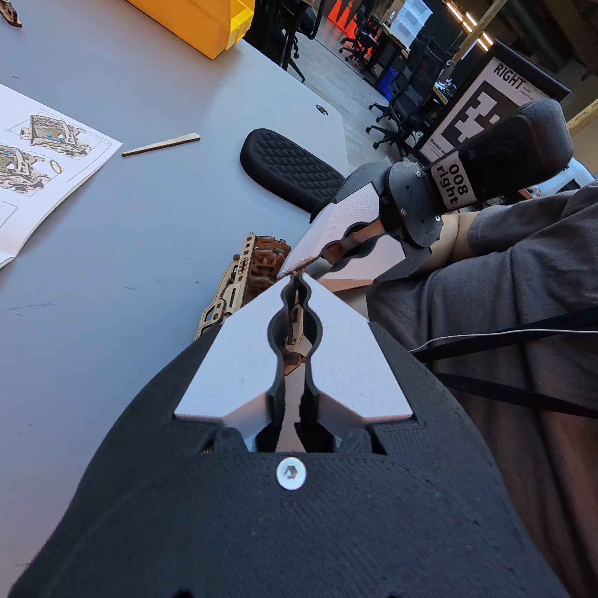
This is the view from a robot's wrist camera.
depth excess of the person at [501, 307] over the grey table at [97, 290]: 90 mm
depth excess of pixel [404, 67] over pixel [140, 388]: 3184 mm
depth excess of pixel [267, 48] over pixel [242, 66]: 1187 mm
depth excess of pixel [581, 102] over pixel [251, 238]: 4755 mm
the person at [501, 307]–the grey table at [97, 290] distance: 360 mm
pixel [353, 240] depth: 223 mm
